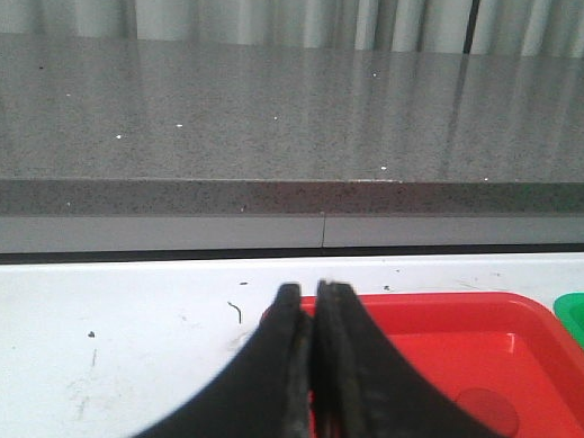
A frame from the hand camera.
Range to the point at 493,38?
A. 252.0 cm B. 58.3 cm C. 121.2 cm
C
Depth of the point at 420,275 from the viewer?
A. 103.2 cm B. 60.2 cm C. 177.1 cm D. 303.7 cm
B
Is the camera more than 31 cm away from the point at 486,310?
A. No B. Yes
B
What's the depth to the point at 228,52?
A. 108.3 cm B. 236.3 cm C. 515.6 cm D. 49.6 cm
A
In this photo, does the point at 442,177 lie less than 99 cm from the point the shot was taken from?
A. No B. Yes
B
